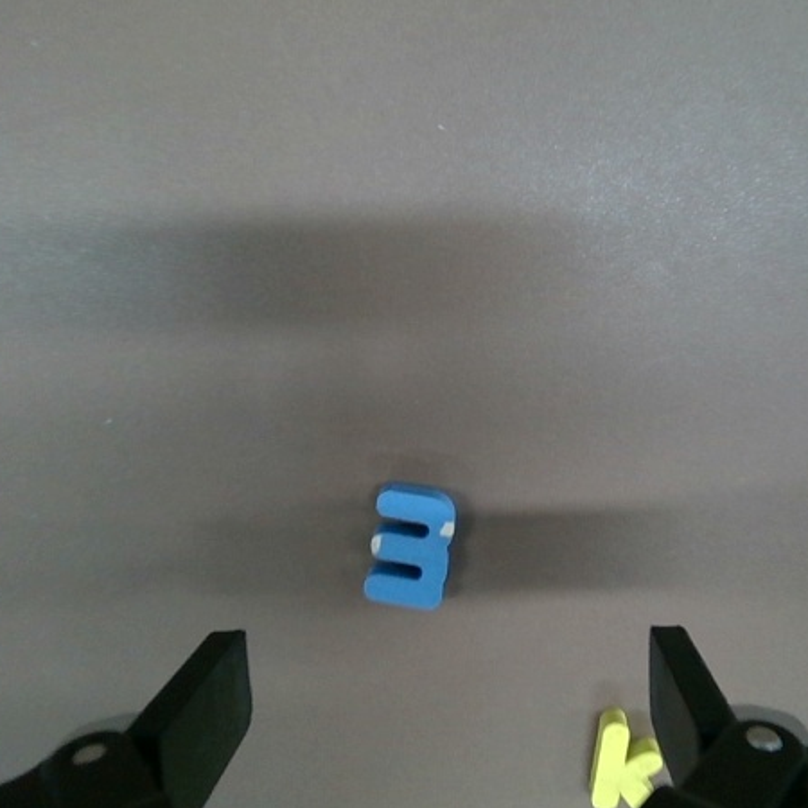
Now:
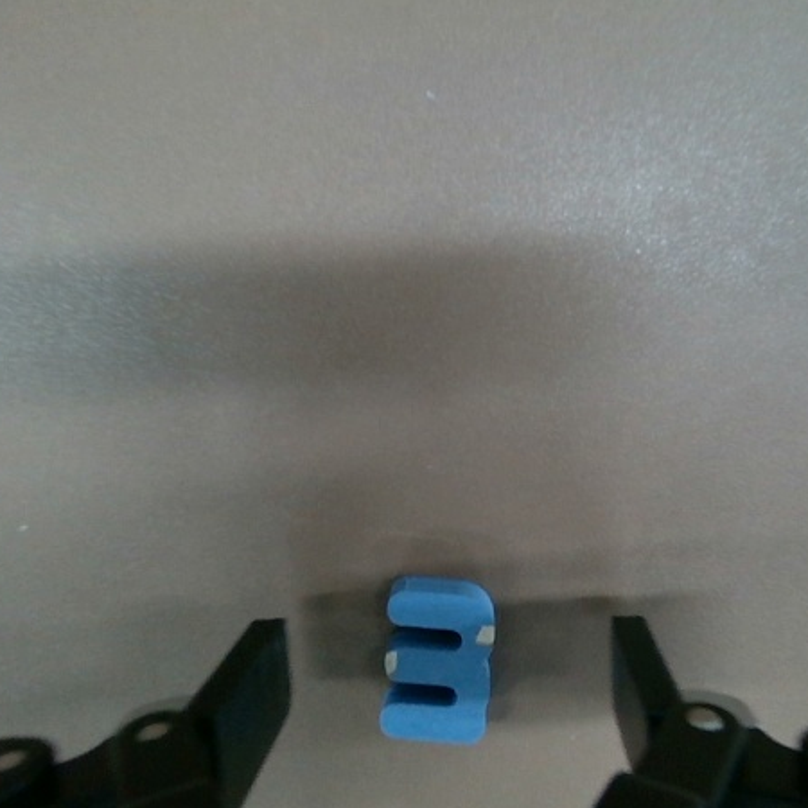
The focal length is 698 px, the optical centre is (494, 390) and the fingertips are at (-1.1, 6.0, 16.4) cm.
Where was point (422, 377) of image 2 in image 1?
[420, 332]
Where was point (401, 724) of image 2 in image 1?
[379, 590]
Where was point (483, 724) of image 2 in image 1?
[440, 595]
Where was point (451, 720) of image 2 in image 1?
[417, 590]
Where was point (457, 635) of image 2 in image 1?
[426, 527]
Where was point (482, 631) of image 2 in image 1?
[445, 526]
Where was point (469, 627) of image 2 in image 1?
[436, 522]
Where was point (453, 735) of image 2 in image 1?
[417, 601]
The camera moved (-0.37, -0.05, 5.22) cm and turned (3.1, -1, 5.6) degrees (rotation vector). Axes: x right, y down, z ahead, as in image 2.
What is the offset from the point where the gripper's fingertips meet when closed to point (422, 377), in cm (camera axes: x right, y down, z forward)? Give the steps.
Match in image 1: (420, 332)
Lens distortion: small
With the camera's turn undone = (420, 332) rotated by (-3.1, 1, -5.6) degrees = (429, 377)
Shift in x = 429 - 422 = 7 px, too small to triangulate
Estimated depth ~ 14.8 cm
Right of the camera = (x - centre x) * depth / focal length = (422 - 494) * 14.8 / 698 = -1.5 cm
Down from the camera = (y - centre y) * depth / focal length = (377 - 390) * 14.8 / 698 = -0.3 cm
Offset = (right, down, depth) - fingertips = (-1.5, -0.3, 14.8) - (-1.1, 6.0, 16.4) = (-0.4, -6.3, -1.6) cm
Would closing now pinch that exact spot? no
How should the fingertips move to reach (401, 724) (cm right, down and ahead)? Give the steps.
Match in image 1: (379, 590)
Lens distortion: small
With the camera's turn undone = (379, 590) rotated by (-3.1, 1, -5.6) degrees = (412, 641)
Shift in y = 641 - 724 = -83 px
Pixels from centre = 641 - 390 = 251 px
Depth = (focal length * move down - pixels from centre * move ahead) / shift = (698 * (-0.05) - 251 * 5.22) / (-83) = (-34.9 - 1310.22) / (-83) = -1345.12 / (-83) = 16.2 cm
Right of the camera = (x - centre x) * depth / focal length = (401 - 494) * 16.2 / 698 = -2.2 cm
Down from the camera = (y - centre y) * depth / focal length = (724 - 390) * 16.2 / 698 = 7.8 cm
Offset = (right, down, depth) - fingertips = (-2.2, 7.8, 16.2) - (-1.1, 6.0, 16.4) = (-1.1, 1.8, -0.2) cm
Would closing now pinch that exact spot? maybe
